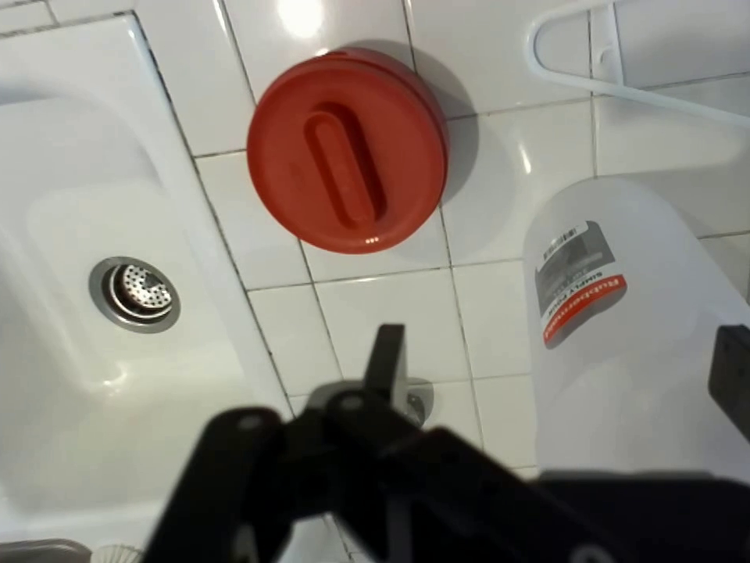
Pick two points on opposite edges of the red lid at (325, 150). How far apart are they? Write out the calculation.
Actual size: about 11.8 cm
Opposite edges: (246, 150), (448, 150)
Size in pixels = 448 - 246 = 202 px
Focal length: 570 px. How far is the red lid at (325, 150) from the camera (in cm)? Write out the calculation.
Depth = focal length * actual size / size in pixels = 570 * 11.8 / 202 = 33.3 cm
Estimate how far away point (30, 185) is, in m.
0.641
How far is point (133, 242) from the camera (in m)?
0.683
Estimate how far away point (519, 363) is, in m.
0.485
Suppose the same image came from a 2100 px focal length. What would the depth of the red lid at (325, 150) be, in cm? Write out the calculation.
Depth = focal length * actual size / size in pixels = 2100 * 11.8 / 202 = 122.7 cm
